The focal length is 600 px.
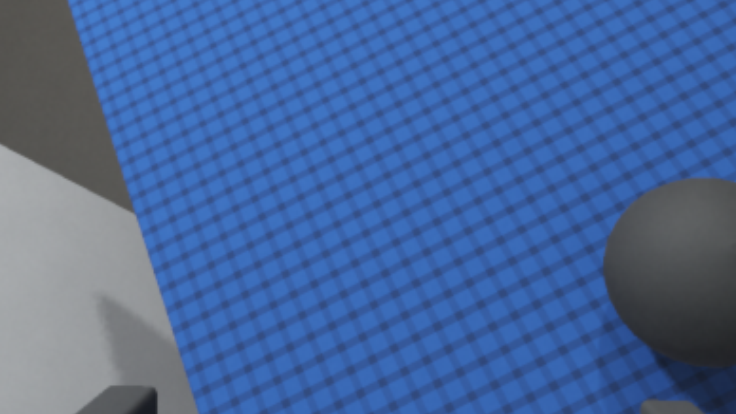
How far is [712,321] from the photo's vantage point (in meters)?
0.185

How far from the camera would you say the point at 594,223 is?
258 millimetres

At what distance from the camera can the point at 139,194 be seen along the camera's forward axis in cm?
30.8

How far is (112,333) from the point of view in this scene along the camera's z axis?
2.731 feet

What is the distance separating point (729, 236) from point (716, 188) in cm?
2.0

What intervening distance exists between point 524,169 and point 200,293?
0.161 metres

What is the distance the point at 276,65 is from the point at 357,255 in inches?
4.46

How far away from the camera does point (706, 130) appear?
26.1 cm

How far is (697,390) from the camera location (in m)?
0.232

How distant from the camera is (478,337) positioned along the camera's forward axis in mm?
254

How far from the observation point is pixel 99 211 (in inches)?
37.90

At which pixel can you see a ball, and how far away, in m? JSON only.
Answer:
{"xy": [710, 272], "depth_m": 0.183}

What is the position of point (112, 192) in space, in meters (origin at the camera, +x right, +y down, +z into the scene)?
(-0.534, -0.031, 1.274)

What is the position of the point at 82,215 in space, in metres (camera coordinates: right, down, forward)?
(-0.424, 0.012, 0.906)
